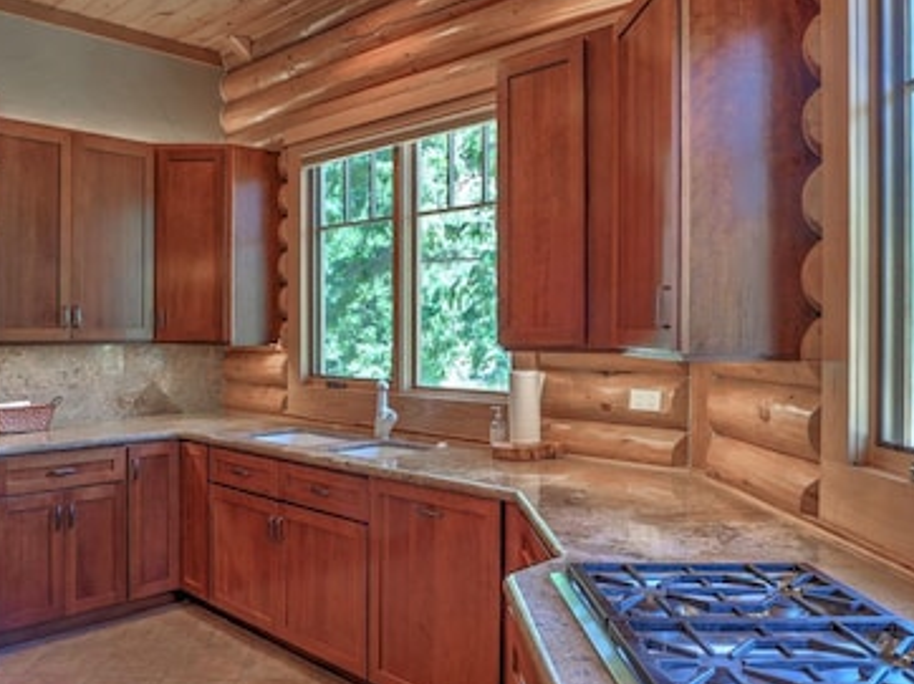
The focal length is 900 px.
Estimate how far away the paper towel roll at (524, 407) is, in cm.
335.7
